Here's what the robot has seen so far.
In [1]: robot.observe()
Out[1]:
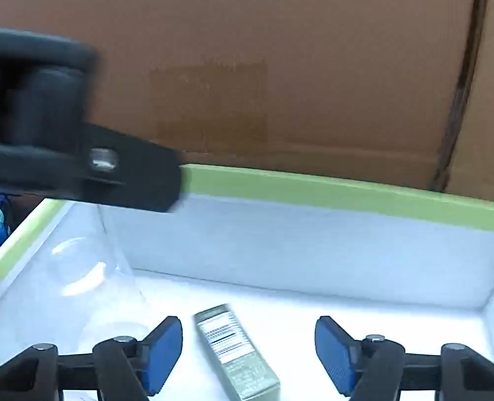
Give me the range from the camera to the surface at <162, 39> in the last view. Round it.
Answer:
19cm
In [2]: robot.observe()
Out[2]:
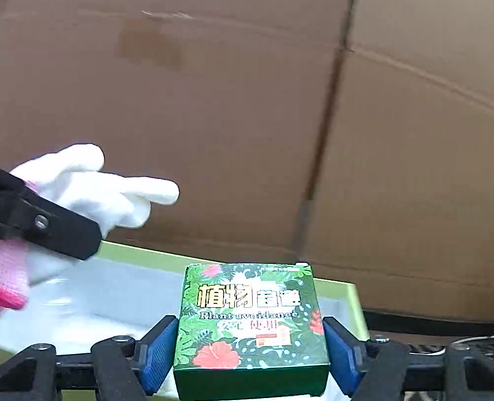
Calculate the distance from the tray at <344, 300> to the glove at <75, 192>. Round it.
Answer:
25cm
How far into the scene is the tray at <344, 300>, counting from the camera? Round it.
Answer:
32cm
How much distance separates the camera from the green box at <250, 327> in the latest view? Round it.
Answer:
12cm
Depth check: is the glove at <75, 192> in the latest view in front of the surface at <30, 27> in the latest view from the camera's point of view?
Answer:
Yep
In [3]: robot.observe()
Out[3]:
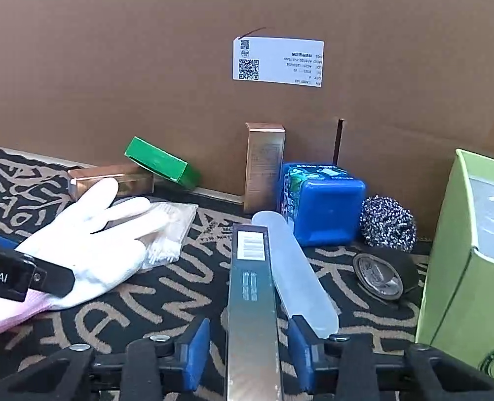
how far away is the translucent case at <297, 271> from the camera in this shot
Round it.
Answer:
24cm
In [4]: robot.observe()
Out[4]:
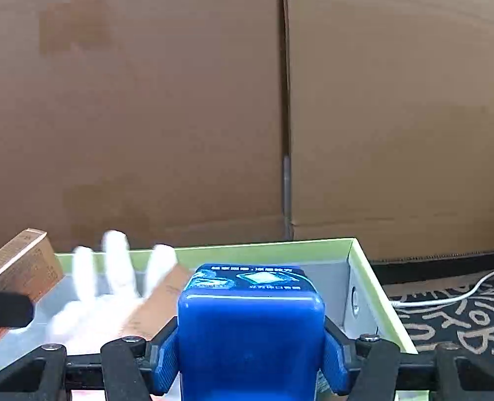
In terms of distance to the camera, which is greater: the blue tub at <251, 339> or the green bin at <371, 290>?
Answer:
The green bin
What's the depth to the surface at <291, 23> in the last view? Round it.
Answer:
28cm
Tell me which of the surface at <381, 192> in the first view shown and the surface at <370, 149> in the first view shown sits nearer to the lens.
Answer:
The surface at <381, 192> in the first view shown
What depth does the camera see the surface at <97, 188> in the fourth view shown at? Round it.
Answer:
30cm
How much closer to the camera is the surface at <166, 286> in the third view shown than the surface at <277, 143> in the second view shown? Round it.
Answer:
11cm
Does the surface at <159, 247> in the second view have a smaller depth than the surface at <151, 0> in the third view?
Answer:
Nope
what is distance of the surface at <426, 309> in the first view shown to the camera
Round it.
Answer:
22cm
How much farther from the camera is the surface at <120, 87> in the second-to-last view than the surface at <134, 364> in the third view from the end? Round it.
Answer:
28cm
